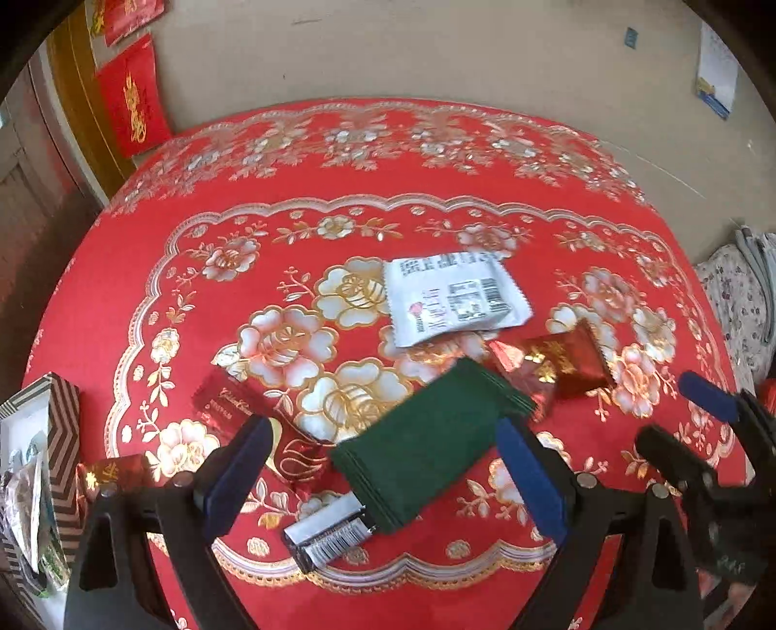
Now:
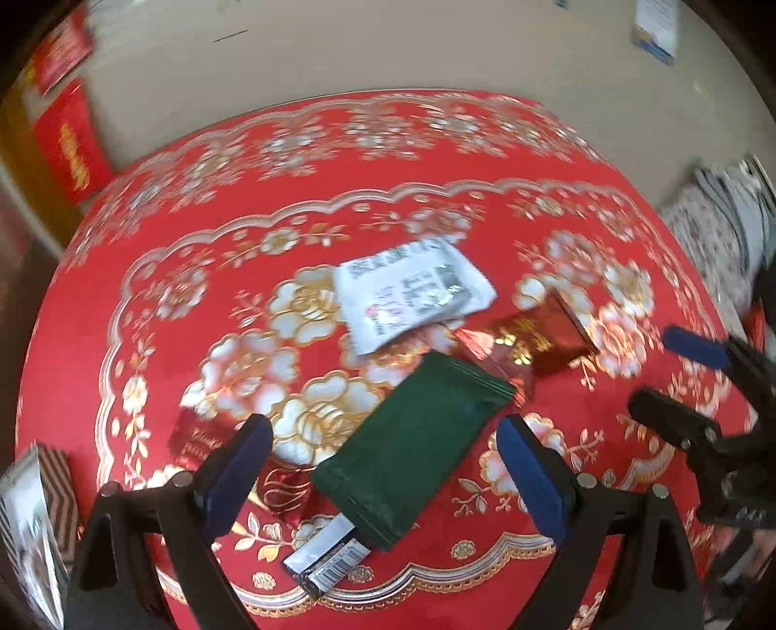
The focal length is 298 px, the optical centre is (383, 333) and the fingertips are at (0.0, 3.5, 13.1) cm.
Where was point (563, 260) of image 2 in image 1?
[597, 295]
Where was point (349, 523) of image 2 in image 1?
[357, 503]
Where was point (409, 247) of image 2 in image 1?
[459, 256]
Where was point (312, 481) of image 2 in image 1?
[329, 458]
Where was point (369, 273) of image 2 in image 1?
[418, 273]
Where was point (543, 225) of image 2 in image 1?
[584, 258]
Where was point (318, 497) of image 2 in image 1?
[333, 473]
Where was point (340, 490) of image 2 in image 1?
[354, 471]
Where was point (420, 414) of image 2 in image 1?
[446, 411]
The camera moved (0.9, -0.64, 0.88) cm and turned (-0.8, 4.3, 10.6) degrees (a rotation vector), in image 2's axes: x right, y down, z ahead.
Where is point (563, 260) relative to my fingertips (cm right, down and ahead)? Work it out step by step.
Same point in image 1: (597, 295)
Lens distortion: too large to triangulate
Depth ≈ 19.4 cm
Right of the camera ≈ 13.9 cm
Down from the camera ≈ -5.7 cm
From the fingertips = (right, down, depth) − fingertips = (13.9, -5.7, 19.4) − (0.0, 3.5, 13.1) = (13.9, -9.2, 6.3) cm
Between the fingers? no
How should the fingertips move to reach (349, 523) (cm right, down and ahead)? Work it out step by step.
Same point in image 1: (357, 503)
Lens distortion: too large to triangulate
Depth ≈ 11.3 cm
Right of the camera ≈ -1.5 cm
Down from the camera ≈ 8.5 cm
From the fingertips = (right, down, depth) − fingertips = (-1.5, 8.5, 11.3) − (0.0, 3.5, 13.1) = (-1.5, 5.0, -1.8) cm
Between the fingers? no
